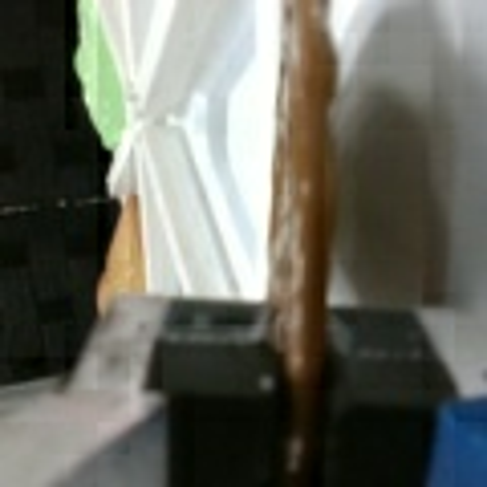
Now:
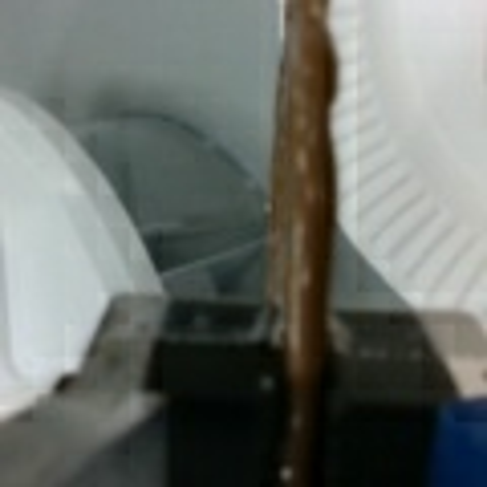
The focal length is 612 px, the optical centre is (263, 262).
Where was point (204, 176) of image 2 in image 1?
out of view
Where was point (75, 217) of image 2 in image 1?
out of view
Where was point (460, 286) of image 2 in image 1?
out of view
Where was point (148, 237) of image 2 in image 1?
out of view
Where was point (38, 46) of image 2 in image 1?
out of view
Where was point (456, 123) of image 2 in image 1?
out of view
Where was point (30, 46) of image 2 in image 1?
out of view
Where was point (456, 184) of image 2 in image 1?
out of view
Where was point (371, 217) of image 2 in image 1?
out of view
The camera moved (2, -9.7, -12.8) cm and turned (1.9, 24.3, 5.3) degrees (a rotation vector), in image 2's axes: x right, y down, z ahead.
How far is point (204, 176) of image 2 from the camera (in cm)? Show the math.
In image 1: out of view, so can't triangulate
Depth: about 26.8 cm
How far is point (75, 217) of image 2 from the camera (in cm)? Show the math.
In image 1: out of view, so can't triangulate
Depth: about 19.5 cm
